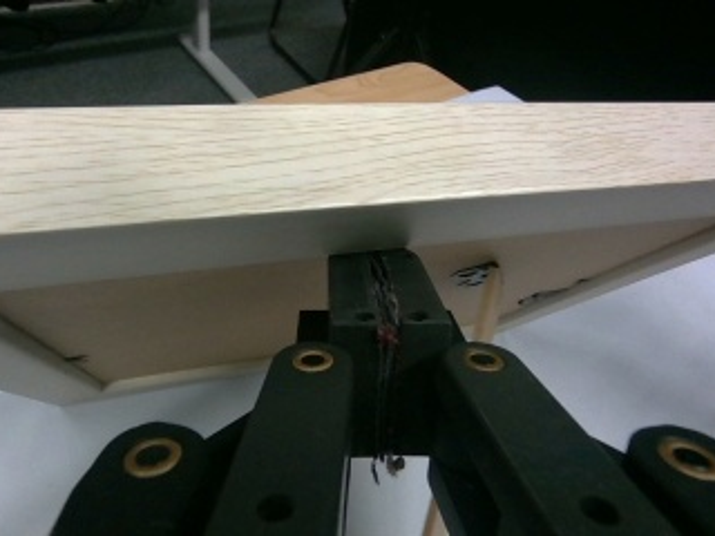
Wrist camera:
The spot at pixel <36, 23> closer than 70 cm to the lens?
nope

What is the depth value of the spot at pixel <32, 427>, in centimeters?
Close to 21.2 cm.

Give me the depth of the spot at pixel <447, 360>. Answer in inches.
2.9 in from the camera.

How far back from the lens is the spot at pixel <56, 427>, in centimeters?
Roughly 21.4 cm from the viewpoint.

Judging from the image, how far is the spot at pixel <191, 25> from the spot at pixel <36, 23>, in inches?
Best guess: 21.2 in.

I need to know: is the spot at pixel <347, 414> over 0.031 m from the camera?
yep

